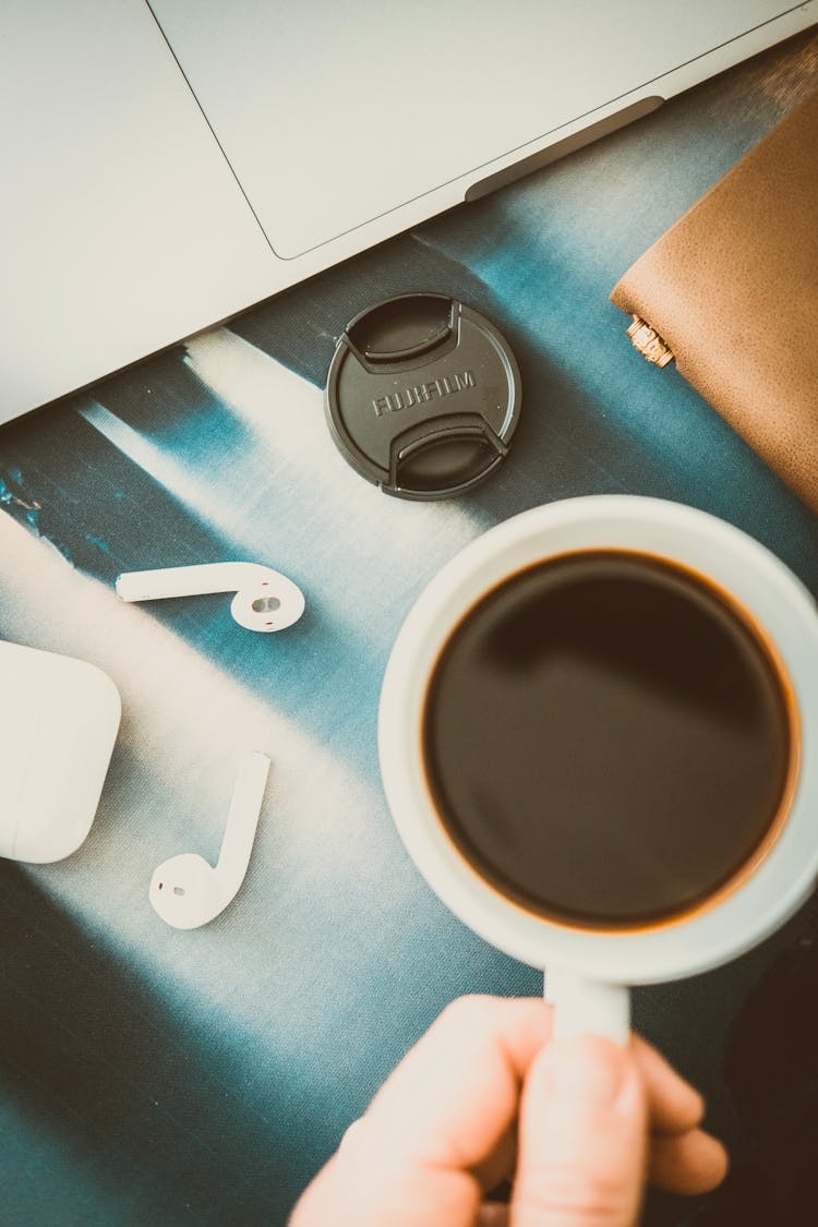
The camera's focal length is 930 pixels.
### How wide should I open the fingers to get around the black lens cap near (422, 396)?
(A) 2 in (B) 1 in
A

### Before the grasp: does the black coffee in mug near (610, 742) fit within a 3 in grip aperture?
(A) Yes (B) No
A

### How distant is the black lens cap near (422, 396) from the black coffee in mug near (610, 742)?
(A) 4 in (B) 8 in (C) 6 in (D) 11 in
A

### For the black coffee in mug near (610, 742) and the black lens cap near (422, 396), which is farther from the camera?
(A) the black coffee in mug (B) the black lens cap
B

